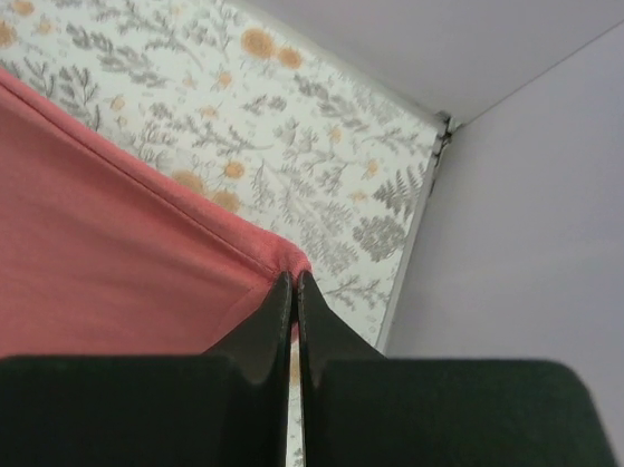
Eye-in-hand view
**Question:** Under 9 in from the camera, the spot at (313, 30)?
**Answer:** Nope

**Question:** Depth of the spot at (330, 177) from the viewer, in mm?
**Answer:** I'd estimate 492 mm.

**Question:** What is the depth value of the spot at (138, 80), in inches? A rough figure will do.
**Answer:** Around 17 in.

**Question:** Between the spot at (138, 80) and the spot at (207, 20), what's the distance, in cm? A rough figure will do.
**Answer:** approx 11 cm

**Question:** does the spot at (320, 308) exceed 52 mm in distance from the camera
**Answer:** Yep

